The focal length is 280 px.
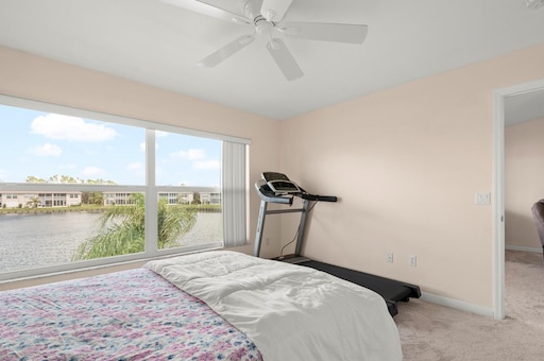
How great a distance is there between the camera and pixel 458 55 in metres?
2.38

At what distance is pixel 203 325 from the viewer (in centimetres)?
106

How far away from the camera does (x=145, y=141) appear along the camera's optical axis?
331cm

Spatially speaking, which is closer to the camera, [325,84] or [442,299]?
[442,299]

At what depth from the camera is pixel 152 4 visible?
1.93 m

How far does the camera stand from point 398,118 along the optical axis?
9.98 feet

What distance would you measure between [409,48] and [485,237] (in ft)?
5.94

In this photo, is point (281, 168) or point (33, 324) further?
point (281, 168)

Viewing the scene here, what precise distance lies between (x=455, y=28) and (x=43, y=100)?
350 centimetres

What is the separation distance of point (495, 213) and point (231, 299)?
2.43 metres

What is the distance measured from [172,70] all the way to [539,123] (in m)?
6.17

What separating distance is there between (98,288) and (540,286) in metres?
4.40

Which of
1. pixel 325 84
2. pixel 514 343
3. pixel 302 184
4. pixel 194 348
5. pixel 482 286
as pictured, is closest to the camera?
pixel 194 348

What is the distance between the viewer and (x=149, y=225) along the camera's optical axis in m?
3.30

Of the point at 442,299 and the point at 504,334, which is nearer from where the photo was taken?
the point at 504,334

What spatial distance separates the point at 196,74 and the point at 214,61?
0.96 metres

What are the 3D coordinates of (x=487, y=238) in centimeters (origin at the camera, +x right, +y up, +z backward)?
(196, -53, -235)

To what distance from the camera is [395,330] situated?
1.31 metres

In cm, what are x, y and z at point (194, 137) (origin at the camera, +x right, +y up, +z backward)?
(-99, 55, -372)

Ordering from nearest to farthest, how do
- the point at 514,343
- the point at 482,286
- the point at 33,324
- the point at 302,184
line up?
the point at 33,324, the point at 514,343, the point at 482,286, the point at 302,184

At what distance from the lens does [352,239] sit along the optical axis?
3454 mm

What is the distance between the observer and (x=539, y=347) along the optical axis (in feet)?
5.86

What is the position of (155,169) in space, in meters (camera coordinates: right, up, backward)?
(-1.36, 0.12, -3.39)
